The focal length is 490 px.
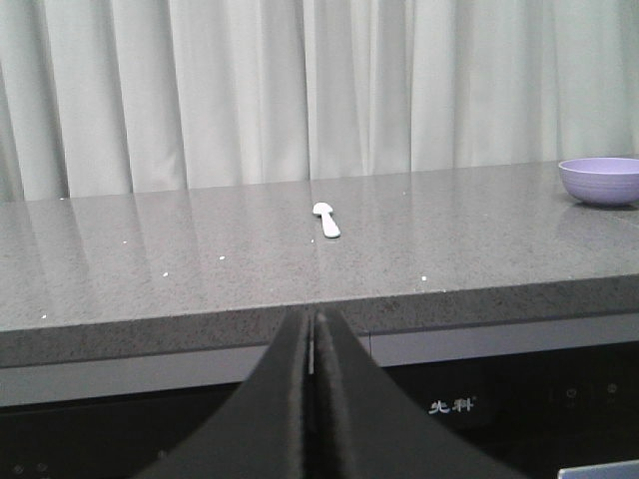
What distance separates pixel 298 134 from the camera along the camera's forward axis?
1.093 metres

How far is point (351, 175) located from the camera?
44.26 inches

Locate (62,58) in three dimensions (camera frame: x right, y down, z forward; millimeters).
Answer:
(-502, -327, 1016)

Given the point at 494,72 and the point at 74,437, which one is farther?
the point at 494,72

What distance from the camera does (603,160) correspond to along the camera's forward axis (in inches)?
31.27

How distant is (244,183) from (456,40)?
55.4 cm

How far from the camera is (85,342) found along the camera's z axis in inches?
19.17

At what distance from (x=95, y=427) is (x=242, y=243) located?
27.9 cm

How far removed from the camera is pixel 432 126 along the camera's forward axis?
3.576ft

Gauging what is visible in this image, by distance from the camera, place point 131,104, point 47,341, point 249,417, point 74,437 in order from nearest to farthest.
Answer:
point 249,417 → point 47,341 → point 74,437 → point 131,104

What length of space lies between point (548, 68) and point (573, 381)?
2.589 ft

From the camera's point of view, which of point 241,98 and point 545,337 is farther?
point 241,98

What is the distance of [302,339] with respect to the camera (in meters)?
0.100

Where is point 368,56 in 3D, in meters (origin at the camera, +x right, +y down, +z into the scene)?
(0.129, -0.345, 1.054)

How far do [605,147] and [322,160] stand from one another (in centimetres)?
64.7

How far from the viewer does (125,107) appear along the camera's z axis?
1.046m

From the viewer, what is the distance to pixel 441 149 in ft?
3.625

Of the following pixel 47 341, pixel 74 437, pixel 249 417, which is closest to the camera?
pixel 249 417

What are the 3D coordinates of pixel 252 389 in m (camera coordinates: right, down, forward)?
(-0.009, 0.028, 0.081)

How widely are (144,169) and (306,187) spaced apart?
360 millimetres

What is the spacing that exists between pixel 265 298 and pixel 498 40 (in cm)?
86.6

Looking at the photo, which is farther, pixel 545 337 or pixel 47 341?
pixel 545 337

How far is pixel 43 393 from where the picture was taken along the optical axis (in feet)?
1.650
